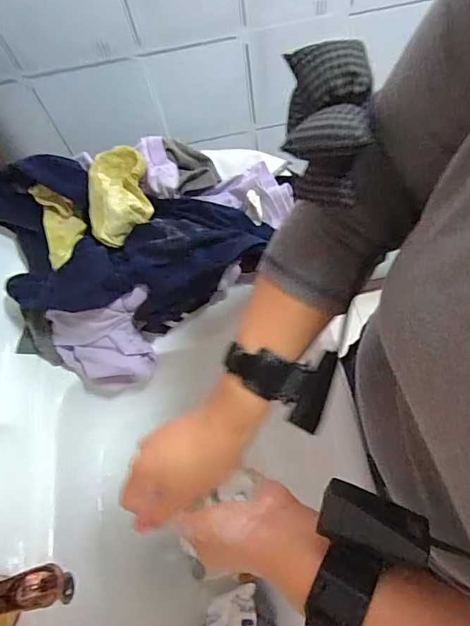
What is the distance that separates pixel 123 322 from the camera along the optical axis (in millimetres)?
588

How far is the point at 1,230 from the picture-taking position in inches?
27.03

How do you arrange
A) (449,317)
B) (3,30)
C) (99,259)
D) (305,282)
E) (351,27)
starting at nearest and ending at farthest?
(449,317), (305,282), (99,259), (3,30), (351,27)

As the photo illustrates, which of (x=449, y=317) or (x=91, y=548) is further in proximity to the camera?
(x=91, y=548)

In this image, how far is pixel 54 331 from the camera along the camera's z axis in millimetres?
597

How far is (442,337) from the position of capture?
216 mm

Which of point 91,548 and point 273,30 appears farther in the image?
point 273,30

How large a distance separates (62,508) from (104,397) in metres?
0.145

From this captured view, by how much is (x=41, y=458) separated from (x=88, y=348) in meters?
0.154

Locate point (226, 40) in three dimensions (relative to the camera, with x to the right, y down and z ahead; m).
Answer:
(-0.010, -0.411, 0.668)

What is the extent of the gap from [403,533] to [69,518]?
44.7 centimetres

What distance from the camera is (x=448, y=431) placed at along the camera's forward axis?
0.727ft

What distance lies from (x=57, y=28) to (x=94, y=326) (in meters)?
0.415

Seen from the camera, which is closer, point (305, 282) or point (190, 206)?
point (305, 282)

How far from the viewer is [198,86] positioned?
29.74 inches

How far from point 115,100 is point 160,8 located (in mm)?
170

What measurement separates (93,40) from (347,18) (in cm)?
37.5

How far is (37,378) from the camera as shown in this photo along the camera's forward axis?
62.8cm

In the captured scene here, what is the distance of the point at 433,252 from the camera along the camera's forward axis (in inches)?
8.87

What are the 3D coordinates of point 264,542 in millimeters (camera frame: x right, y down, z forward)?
(22, 158, 311)

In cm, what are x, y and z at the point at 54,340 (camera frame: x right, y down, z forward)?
(-23.2, 3.6, 60.2)

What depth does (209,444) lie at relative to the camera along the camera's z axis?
0.353 metres

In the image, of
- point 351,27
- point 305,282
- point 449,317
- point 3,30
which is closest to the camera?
point 449,317
